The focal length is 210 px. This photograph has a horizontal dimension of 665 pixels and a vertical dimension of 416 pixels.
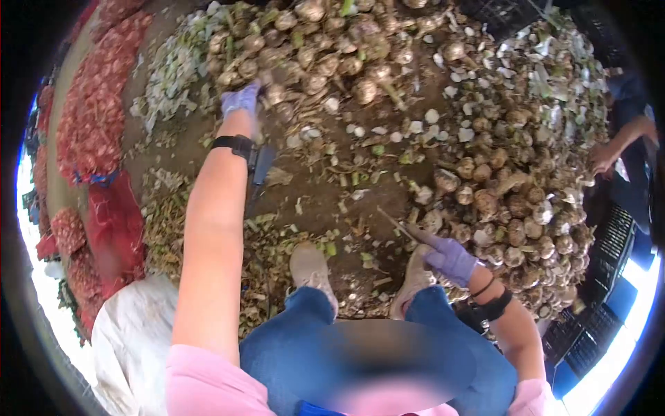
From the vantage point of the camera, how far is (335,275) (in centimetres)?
54.5

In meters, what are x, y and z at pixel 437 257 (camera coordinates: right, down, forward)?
(0.160, 0.086, 0.323)

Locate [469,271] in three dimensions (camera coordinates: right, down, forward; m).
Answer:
(0.212, 0.108, 0.294)

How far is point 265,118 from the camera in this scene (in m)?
0.447

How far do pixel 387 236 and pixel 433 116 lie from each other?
305mm

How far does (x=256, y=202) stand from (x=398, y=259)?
0.389 m

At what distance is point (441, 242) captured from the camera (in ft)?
1.105

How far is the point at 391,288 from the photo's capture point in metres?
0.556

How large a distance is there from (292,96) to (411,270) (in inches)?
19.61

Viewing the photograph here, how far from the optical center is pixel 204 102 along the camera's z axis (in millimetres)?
431

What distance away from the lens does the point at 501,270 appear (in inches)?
14.93

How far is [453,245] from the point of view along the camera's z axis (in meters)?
0.327

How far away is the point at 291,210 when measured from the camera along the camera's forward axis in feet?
1.642

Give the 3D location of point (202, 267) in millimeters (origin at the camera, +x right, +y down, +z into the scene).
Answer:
(-136, 59, 169)

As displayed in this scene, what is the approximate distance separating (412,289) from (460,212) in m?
0.209

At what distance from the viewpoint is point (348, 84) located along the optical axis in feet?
1.274

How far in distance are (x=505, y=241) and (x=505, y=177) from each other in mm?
137

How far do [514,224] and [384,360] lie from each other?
1.182ft
